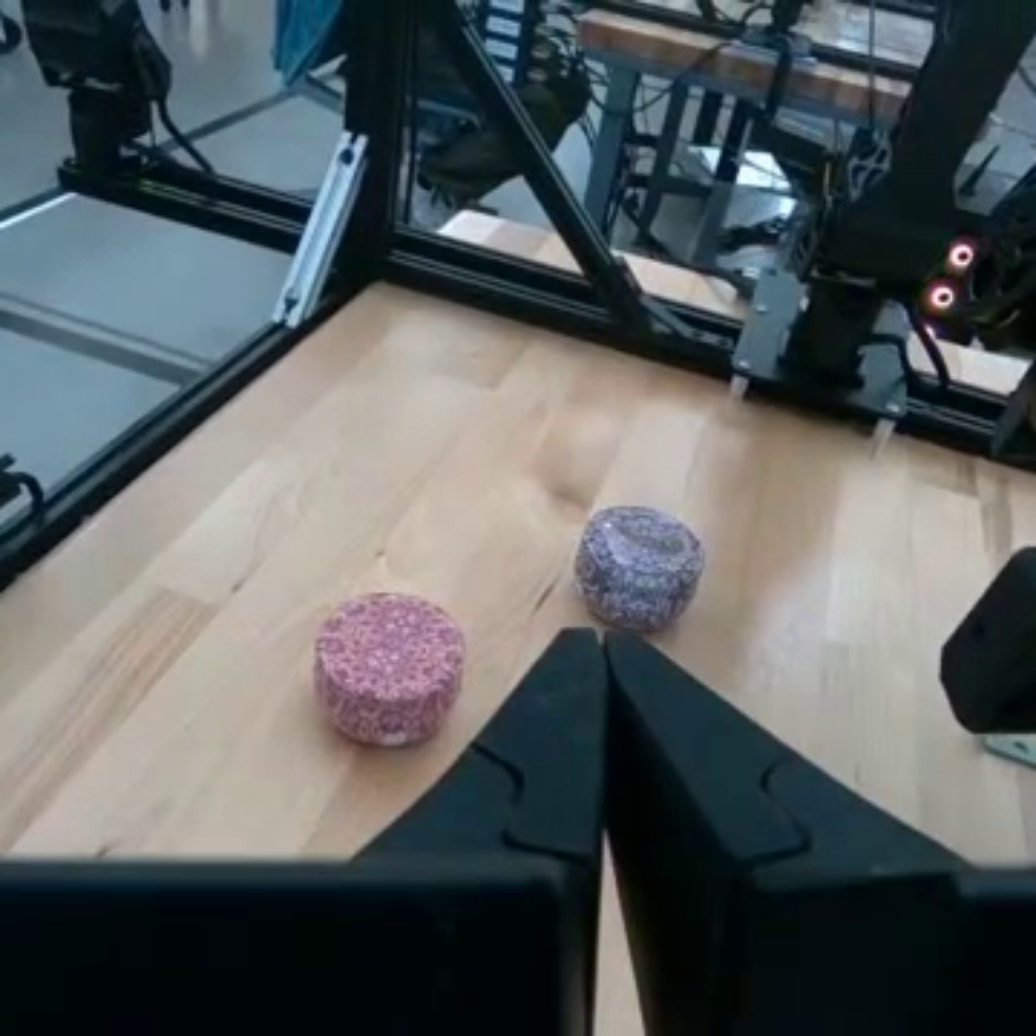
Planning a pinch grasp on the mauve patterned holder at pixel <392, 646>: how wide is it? Approximately 5.9 cm
